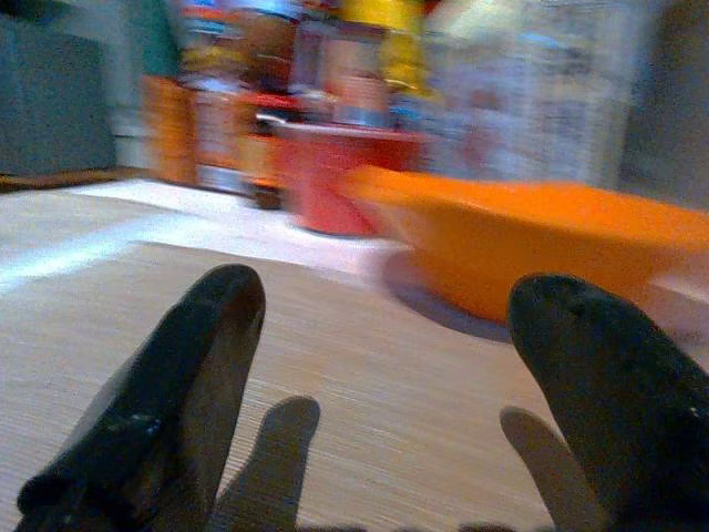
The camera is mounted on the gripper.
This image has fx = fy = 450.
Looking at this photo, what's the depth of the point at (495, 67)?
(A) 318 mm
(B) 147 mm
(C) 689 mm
(A)
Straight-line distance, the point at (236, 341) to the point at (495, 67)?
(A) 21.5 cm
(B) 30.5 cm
(B)
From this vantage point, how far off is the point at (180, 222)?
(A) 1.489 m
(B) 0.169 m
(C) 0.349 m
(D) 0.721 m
(C)
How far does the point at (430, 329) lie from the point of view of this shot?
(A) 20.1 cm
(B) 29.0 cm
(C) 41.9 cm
(A)
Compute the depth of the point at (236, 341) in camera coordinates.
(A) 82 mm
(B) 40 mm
(A)
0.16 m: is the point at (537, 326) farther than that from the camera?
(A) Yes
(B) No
(B)
